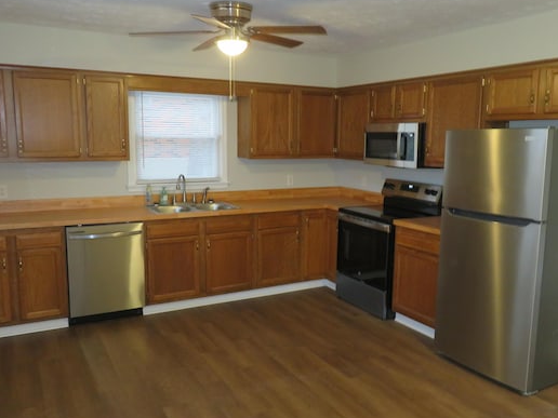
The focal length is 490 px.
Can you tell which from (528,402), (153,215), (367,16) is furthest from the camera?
(153,215)

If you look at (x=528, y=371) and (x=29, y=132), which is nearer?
(x=528, y=371)

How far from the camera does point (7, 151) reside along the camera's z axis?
403cm

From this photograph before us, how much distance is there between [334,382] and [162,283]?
1.88 metres

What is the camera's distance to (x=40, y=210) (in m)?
4.37

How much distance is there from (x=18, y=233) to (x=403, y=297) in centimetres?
309

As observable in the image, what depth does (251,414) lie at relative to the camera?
2882 mm

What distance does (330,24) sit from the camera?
384 centimetres

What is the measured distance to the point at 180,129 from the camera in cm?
495

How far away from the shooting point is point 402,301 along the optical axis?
4.11 metres

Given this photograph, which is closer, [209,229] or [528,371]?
[528,371]

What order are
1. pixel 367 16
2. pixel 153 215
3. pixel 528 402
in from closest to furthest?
1. pixel 528 402
2. pixel 367 16
3. pixel 153 215

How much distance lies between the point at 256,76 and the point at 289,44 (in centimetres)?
176

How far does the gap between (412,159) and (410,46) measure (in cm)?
107

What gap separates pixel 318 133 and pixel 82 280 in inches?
110

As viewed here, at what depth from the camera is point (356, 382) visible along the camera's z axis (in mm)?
3242

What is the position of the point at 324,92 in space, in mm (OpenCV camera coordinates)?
(503, -1273, 5369)

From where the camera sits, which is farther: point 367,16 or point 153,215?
point 153,215

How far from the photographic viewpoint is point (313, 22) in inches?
149

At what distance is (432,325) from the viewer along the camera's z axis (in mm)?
3843

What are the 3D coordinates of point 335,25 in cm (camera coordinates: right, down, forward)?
(45, -145, 388)

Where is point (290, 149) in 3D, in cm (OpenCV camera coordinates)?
(12, -63, 523)

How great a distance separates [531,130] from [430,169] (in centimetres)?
169
